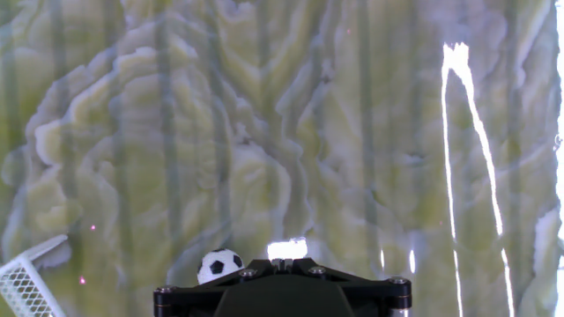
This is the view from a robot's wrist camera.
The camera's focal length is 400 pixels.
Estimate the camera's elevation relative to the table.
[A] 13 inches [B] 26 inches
A
